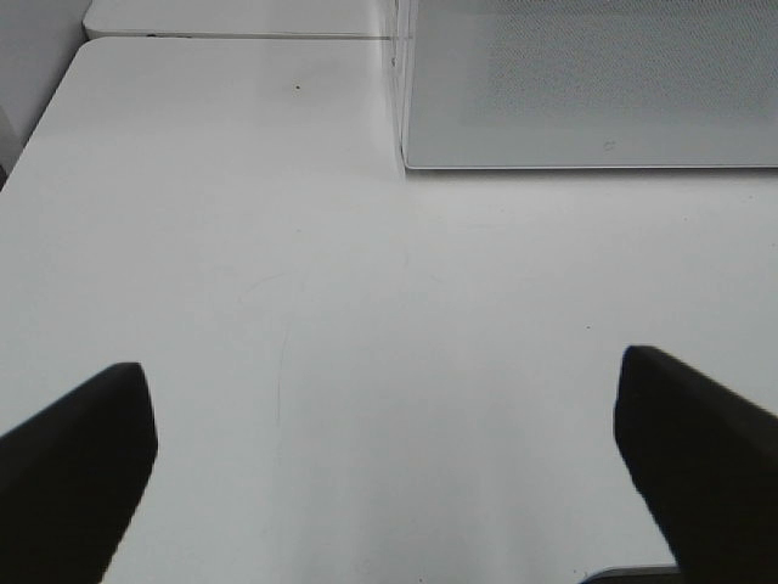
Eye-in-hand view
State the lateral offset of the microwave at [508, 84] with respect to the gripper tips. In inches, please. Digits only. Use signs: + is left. -4.0
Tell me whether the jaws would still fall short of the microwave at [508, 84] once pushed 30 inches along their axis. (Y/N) N
